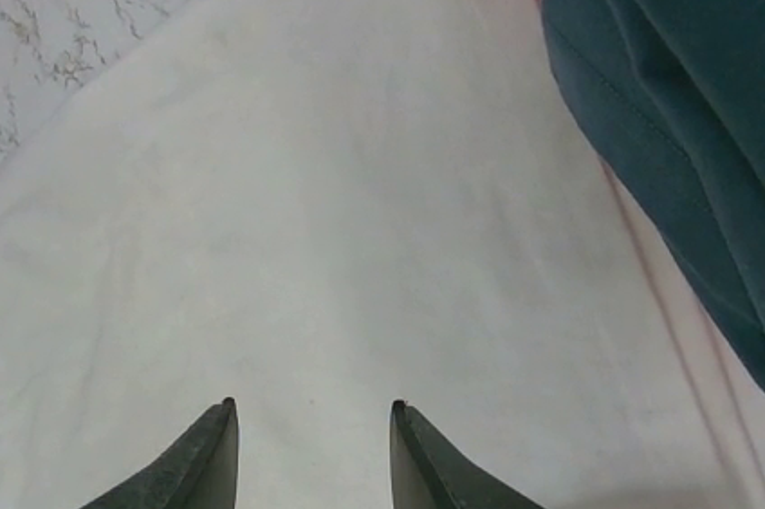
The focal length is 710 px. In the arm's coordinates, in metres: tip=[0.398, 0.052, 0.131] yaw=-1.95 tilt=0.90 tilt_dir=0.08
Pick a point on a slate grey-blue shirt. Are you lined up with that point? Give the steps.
Slate grey-blue shirt: at (758, 125)
Spot straight below the gripper: (475, 356)
Error right in the picture ≈ 0.081 m
Error up in the picture ≈ 0.061 m
Picture right, in the arm's axes = (cos(yaw), sin(yaw)) = (cos(-1.95), sin(-1.95)) = (-0.370, -0.929)
Picture up, in the arm's axes = (-sin(yaw), cos(yaw)) = (0.929, -0.370)
Move = error right * picture right + error up * picture up = 0.081 * (-0.370, -0.929) + 0.061 * (0.929, -0.370) = (0.027, -0.098) m
New position = tip + move = (0.398, 0.052) + (0.027, -0.098) = (0.425, -0.046) m
Distance to move = sqrt(0.027^2 + (-0.098)^2) = 0.102 m
Lined up (within 0.02 m)? 0.102 >= 0.02, so no
